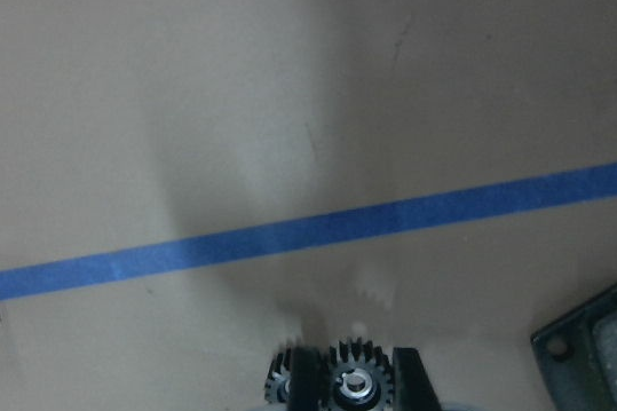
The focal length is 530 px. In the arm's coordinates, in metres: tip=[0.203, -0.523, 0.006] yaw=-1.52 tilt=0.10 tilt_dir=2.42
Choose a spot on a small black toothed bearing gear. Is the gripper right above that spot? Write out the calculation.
Small black toothed bearing gear: at (360, 369)
Spot straight below the gripper: (354, 381)
Gap right in the image ≈ 0.001 m
Gap up in the image ≈ 0.006 m
Image right, in the arm's axes = (cos(yaw), sin(yaw)) = (cos(-1.52), sin(-1.52)) = (0.051, -0.999)
Image up, in the arm's axes = (-sin(yaw), cos(yaw)) = (0.999, 0.051)
Move = gap right · image right + gap up · image up = 0.001 · (0.051, -0.999) + 0.006 · (0.999, 0.051) = (0.006, -0.001) m
Target = tip + move = (0.203, -0.523) + (0.006, -0.001) = (0.209, -0.524) m
Distance to move = √(0.006² + (-0.001)²) = 0.006 m
Lined up (within 0.02 m)? 0.006 < 0.02, so yes
